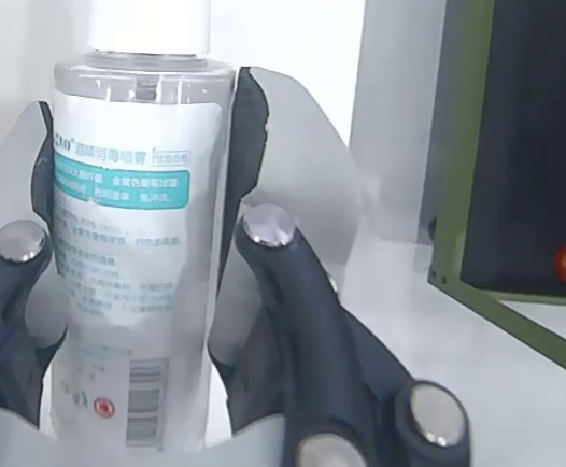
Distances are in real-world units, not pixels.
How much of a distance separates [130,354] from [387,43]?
86.3cm

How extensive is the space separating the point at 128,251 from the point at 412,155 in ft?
2.864

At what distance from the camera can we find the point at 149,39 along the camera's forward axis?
0.100m

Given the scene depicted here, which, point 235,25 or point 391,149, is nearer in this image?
point 235,25

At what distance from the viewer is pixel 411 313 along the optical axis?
996 millimetres

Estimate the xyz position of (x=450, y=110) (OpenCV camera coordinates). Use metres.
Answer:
(0.269, -0.200, 0.903)

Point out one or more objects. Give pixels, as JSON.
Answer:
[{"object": "clear spray bottle", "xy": [137, 212]}]

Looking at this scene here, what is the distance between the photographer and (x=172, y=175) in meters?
0.102

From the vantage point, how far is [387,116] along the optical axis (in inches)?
35.75

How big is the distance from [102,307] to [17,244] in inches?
1.25

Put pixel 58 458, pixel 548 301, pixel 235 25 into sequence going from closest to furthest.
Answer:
pixel 58 458
pixel 235 25
pixel 548 301

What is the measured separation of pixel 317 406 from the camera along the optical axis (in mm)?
72

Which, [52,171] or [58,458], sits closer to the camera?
[58,458]

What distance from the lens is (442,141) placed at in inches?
36.25

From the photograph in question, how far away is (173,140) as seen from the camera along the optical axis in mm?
99

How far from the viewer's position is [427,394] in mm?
82

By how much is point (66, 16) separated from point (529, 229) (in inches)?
31.72

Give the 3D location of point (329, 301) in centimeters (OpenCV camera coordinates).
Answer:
(0.6, 1.0, 8.3)
